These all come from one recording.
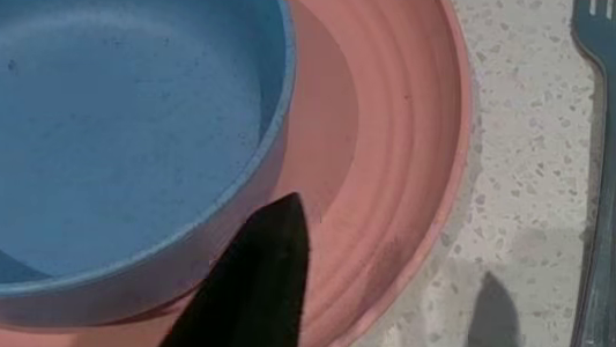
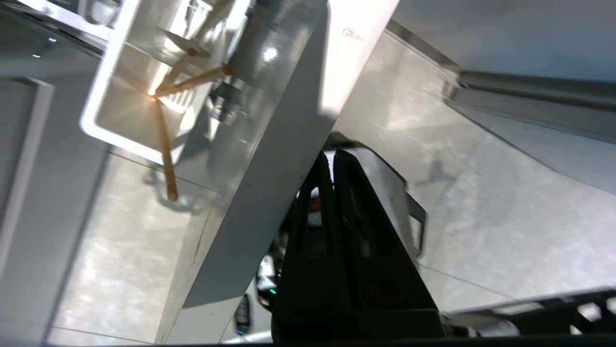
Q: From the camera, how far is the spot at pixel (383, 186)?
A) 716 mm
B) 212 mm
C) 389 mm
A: A) 716 mm
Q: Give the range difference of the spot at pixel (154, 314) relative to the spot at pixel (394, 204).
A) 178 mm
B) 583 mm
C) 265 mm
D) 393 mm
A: C) 265 mm
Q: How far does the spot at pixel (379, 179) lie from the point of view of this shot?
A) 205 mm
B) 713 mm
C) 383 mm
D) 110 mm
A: B) 713 mm
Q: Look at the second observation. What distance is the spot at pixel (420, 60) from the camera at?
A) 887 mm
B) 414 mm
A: A) 887 mm
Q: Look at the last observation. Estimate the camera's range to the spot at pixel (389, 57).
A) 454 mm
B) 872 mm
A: B) 872 mm
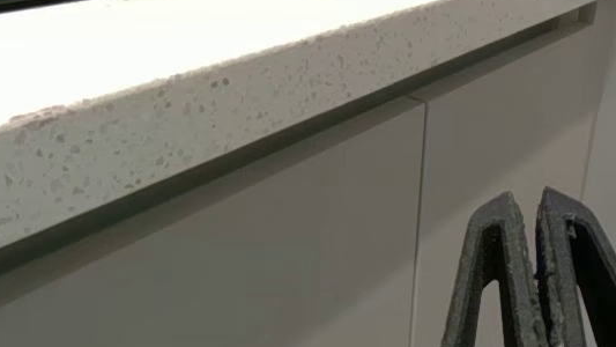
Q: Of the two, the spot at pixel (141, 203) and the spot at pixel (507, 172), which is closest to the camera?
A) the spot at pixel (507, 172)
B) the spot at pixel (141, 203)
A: B) the spot at pixel (141, 203)
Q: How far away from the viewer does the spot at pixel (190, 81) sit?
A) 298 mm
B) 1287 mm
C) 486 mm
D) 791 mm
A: A) 298 mm
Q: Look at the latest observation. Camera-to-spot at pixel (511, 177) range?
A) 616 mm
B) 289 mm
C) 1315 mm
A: A) 616 mm
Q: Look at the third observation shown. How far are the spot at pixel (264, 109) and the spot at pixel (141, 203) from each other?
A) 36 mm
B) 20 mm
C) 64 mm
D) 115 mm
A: C) 64 mm
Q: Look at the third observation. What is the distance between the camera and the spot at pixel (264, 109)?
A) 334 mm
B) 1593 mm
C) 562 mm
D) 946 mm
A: A) 334 mm
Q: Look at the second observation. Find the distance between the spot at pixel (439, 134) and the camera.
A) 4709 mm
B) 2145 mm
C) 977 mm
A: C) 977 mm
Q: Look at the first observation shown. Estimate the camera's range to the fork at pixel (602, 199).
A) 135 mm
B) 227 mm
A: B) 227 mm
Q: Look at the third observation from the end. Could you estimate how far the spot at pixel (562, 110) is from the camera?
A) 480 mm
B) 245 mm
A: B) 245 mm
